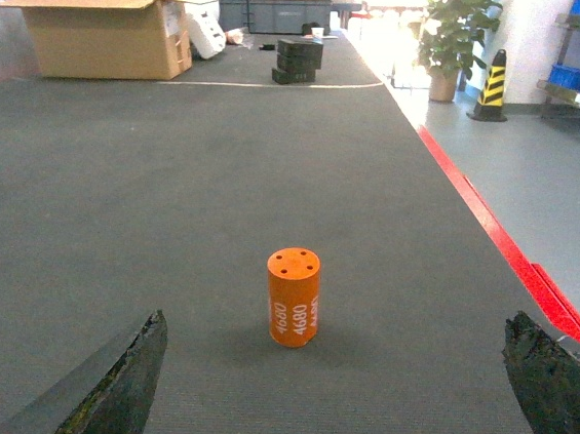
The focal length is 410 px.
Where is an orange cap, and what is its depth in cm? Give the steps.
Pixel: (294, 297)
Opposite edges: (294, 247), (294, 347)
Size in pixels = 347 - 247 = 100 px
Actual size ≈ 9.0 cm
Depth = focal length · actual size / size in pixels = 410 · 9.0 / 100 = 36.9 cm
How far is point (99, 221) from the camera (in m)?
0.573
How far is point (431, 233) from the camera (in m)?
0.556
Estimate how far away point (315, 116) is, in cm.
104.4
